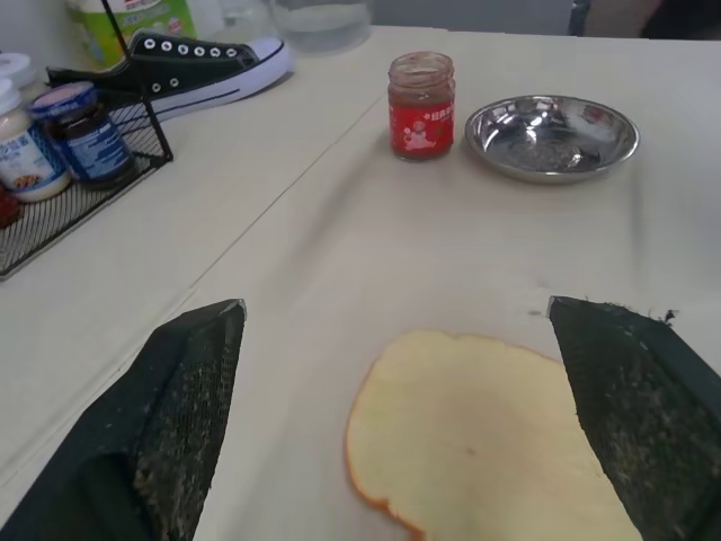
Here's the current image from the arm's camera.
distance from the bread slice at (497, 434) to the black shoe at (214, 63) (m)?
The distance is about 0.512 metres.

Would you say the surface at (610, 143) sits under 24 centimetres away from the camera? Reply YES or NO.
NO

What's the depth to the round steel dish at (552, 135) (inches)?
It's 15.8 inches away.

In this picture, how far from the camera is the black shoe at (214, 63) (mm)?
Roughly 524 millimetres from the viewpoint.

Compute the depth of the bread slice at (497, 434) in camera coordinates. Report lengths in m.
Its depth is about 0.208 metres.

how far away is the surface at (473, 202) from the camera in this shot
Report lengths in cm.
Maybe 35.5 centimetres.

